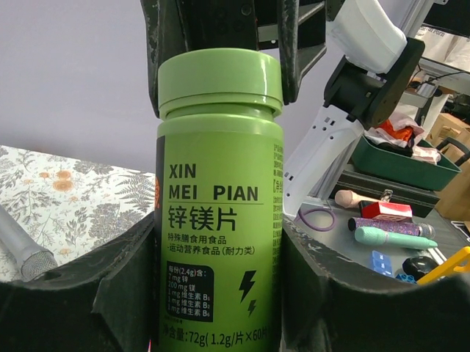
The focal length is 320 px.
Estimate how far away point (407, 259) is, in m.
0.72
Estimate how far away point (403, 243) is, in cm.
78.0
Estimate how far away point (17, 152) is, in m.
0.74
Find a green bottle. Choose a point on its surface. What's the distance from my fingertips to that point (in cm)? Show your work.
Where the fingertips would meet: at (217, 219), depth ≈ 14.9 cm
Green bottle: at (219, 161), depth ≈ 10.0 cm
Ahead = object depth − fingertip depth = 10.0 − 14.9 = -4.9 cm
Right of the fingertips ≈ 0.1 cm
Down from the fingertips ≈ -2.4 cm
Distance = √(ahead² + right² + down²) = √((-4.9)² + 0.1² + (-2.4)²) = 5.5 cm
